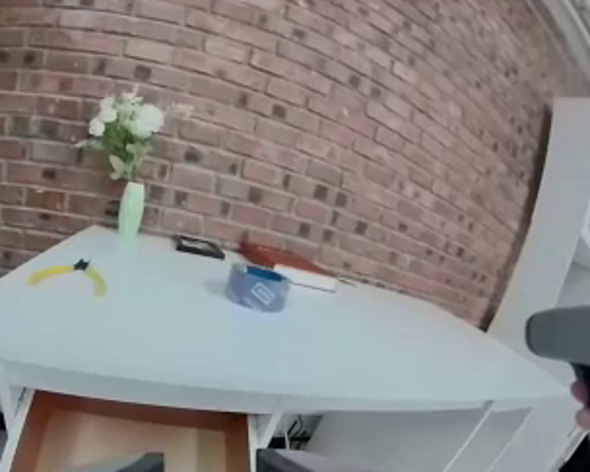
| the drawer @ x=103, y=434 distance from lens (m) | 0.275 |
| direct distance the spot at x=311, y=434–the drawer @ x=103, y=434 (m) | 0.883 |
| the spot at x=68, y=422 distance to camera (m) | 0.260 |
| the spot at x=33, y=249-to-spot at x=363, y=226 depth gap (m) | 0.433 |
